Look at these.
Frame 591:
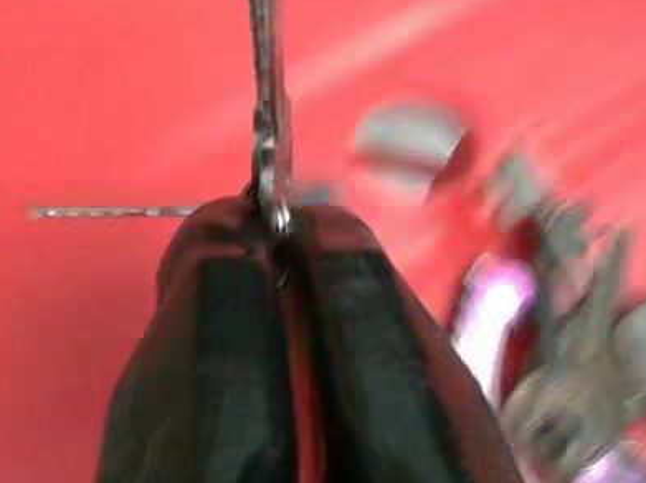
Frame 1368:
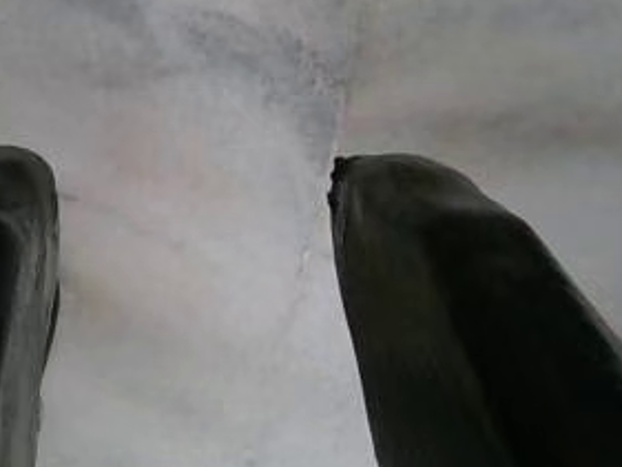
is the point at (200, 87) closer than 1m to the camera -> yes
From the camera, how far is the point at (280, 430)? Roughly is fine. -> 0.68m
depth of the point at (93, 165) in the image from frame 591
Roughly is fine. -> 0.14m
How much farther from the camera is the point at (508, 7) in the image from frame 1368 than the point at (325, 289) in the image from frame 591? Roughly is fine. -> 0.62m
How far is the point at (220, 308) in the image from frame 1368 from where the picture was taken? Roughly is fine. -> 0.66m
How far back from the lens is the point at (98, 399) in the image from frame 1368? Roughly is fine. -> 0.65m
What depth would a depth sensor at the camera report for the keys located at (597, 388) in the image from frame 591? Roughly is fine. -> 0.14m
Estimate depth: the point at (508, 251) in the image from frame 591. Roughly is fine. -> 0.15m
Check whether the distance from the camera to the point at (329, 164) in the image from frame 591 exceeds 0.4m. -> no
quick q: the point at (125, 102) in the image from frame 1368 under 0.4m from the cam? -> no
